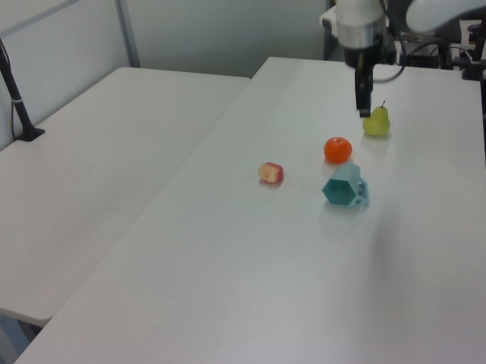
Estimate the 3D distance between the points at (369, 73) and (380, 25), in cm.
11.4
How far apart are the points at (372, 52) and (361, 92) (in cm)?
7.8
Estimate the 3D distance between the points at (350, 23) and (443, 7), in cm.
16.6
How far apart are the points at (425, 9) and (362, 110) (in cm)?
28.3
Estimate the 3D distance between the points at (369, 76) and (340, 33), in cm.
11.7
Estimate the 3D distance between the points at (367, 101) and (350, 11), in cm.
18.4
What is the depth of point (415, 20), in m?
0.701
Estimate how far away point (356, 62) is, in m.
0.881
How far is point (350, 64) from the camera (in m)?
0.895
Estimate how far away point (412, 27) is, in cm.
71.5
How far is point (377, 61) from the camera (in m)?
0.882
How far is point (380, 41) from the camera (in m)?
0.858
